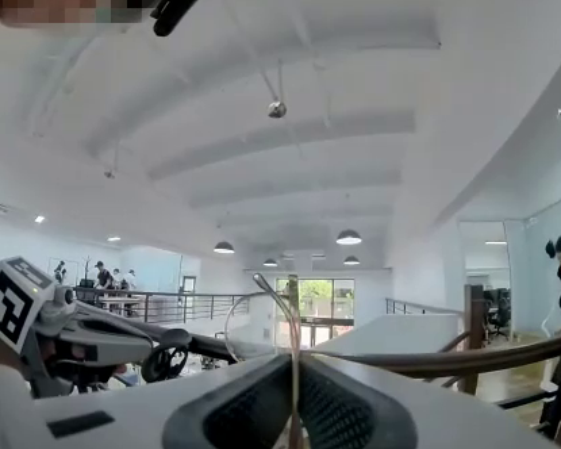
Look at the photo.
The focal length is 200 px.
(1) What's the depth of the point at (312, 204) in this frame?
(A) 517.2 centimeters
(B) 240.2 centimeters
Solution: A
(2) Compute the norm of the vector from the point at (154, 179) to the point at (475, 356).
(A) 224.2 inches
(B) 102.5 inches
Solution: A
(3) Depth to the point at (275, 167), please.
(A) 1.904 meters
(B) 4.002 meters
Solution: B
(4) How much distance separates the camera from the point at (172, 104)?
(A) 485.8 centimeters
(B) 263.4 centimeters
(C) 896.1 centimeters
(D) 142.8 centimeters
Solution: B
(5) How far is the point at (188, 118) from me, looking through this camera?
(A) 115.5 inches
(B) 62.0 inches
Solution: A
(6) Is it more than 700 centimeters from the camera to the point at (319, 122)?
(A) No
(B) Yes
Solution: A
